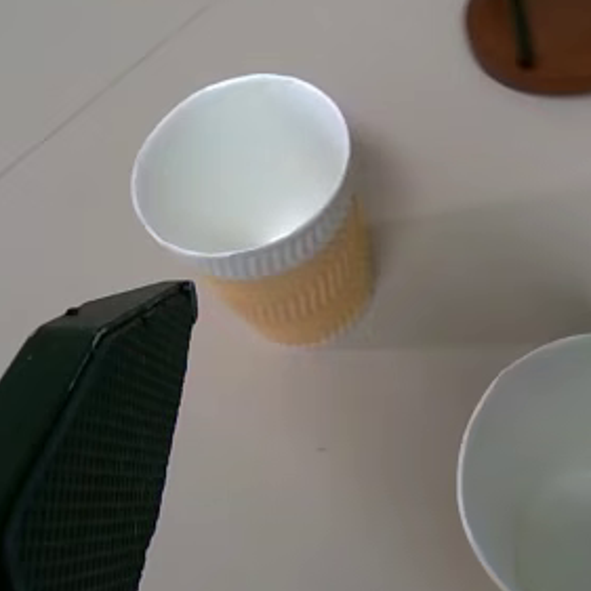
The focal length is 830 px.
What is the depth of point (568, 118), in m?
0.361
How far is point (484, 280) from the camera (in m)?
0.330
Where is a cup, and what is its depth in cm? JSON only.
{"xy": [242, 184], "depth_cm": 30.4}
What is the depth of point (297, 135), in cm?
29.2
